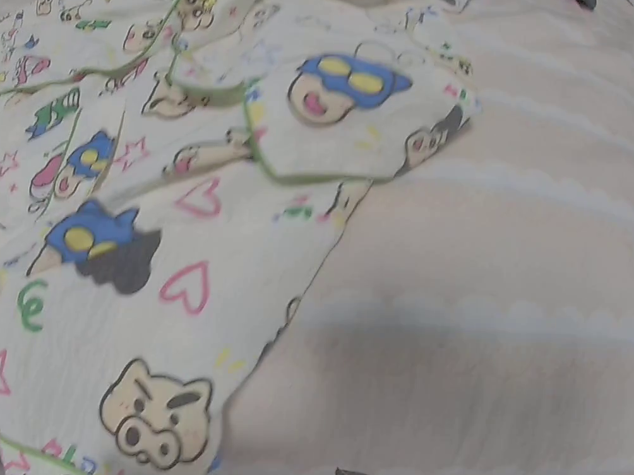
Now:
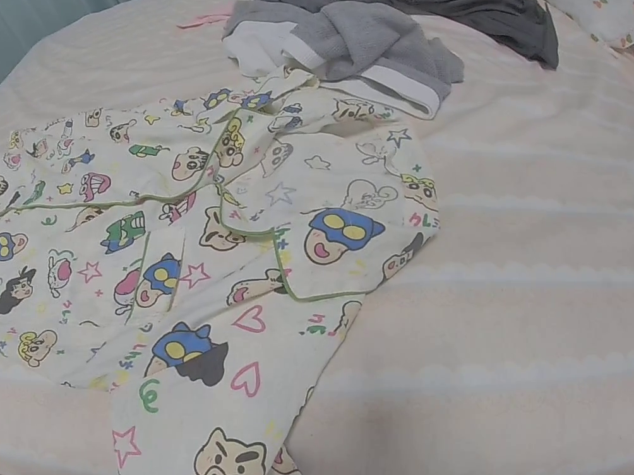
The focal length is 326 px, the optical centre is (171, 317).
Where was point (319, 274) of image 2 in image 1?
[309, 141]
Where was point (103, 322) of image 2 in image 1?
[12, 223]
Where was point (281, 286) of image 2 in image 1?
[249, 154]
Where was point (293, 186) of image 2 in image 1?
[278, 44]
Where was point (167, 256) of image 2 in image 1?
[100, 134]
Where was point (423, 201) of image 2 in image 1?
[459, 75]
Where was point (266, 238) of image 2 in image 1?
[234, 98]
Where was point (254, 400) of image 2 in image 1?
[198, 317]
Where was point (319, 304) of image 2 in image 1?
[307, 188]
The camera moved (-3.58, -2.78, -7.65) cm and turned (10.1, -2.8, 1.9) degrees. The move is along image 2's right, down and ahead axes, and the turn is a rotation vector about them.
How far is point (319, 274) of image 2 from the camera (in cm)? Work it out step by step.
Match in image 1: (309, 141)
Lens distortion: too large to triangulate
Depth by eye ≈ 21.1 cm
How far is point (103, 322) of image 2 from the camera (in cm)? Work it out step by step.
Match in image 1: (12, 223)
Lens distortion: too large to triangulate
Depth by eye ≈ 28.4 cm
